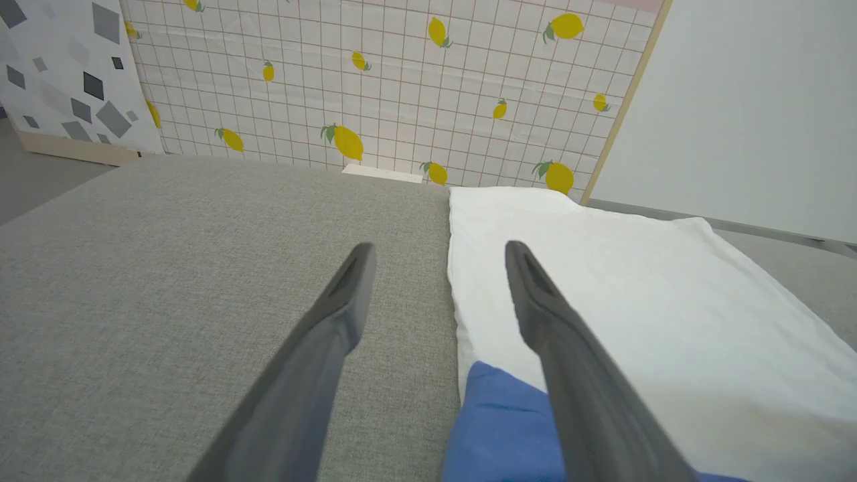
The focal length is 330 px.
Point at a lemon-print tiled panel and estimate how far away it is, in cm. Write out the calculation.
Pixel: (402, 86)
Endpoints: (148, 100), (623, 100)
Size in the image = 623 - 148 = 475 px
Actual size ≈ 126.0 cm
Distance from the camera = focal length · actual size / size in the image = 330 · 126.0 / 475 = 87.5 cm
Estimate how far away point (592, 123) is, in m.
0.806
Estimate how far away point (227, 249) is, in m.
0.266
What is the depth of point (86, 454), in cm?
13.8
